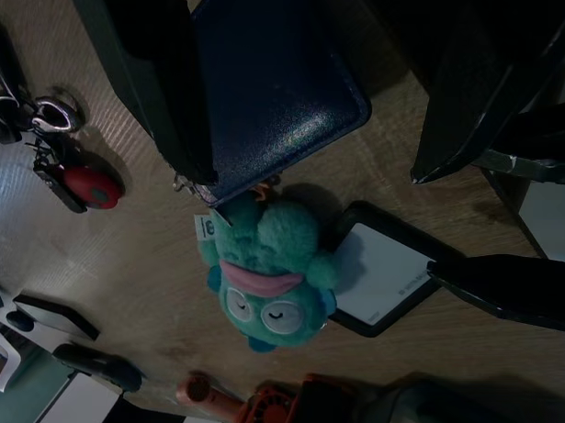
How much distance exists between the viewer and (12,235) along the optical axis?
47.3 cm

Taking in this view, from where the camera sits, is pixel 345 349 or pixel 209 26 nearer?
pixel 209 26

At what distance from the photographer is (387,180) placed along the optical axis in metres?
0.17

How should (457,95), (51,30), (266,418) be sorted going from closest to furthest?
(457,95) → (51,30) → (266,418)

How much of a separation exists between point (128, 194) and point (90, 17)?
236 mm

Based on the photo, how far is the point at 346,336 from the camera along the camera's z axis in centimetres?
29.4

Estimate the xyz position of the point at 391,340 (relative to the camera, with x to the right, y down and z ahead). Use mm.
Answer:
(82, 98, 271)

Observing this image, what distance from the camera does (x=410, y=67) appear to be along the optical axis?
134mm

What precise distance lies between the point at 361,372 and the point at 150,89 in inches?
13.01

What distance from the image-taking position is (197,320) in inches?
16.16

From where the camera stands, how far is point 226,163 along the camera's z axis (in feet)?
0.57

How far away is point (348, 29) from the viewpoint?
0.13m

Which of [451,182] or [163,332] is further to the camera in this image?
[163,332]

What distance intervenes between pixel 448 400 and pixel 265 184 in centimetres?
22.2

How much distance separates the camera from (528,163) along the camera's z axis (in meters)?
0.10

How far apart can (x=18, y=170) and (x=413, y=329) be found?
1.165 ft

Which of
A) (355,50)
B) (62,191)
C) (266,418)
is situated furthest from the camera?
(266,418)

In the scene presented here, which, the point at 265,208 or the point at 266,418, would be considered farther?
the point at 266,418

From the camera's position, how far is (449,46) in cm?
8.3

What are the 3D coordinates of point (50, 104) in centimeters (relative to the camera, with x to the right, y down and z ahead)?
(-14.2, -6.6, 22.4)

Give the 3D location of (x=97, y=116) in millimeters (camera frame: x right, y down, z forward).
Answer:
(-114, -59, 225)

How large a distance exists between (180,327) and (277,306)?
289 mm

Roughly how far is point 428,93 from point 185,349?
0.49 meters
